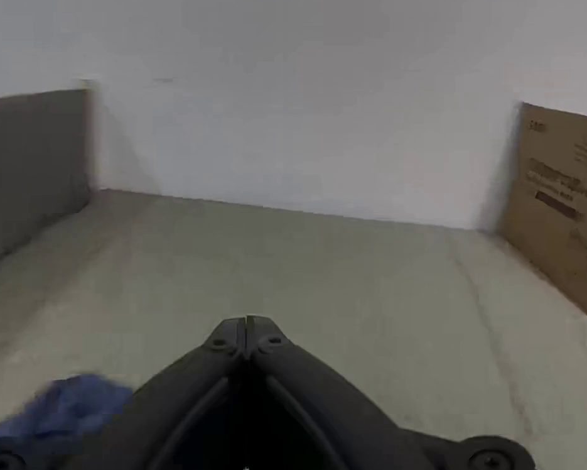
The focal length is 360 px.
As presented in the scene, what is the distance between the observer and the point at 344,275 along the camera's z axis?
34.86 inches

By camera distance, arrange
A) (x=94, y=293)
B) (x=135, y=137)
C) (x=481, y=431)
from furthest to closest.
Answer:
1. (x=135, y=137)
2. (x=94, y=293)
3. (x=481, y=431)

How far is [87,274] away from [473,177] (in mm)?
1212

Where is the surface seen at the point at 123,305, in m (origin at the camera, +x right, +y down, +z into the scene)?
(-0.320, 0.144, 0.629)

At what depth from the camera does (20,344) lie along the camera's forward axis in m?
0.458

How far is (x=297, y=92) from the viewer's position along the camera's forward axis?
1067mm

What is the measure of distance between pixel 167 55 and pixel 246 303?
2.770 feet

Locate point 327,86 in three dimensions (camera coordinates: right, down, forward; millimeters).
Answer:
(116, -462, 1056)

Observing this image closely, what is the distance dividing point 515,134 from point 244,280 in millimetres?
1050

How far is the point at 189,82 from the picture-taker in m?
1.056

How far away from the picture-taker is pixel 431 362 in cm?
61.6

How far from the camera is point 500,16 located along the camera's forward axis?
3.034 feet

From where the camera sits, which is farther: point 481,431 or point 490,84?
point 490,84

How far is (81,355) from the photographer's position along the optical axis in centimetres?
48.6

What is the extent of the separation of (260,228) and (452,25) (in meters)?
0.906

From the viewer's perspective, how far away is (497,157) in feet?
3.707

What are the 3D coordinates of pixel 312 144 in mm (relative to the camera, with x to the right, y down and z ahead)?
(65, -293, 1135)

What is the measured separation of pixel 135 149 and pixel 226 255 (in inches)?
22.91

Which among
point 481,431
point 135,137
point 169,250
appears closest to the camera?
point 481,431

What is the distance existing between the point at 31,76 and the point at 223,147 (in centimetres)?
82.4

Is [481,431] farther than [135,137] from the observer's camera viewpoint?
No

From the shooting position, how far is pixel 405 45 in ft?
3.253

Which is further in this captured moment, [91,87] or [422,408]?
[91,87]
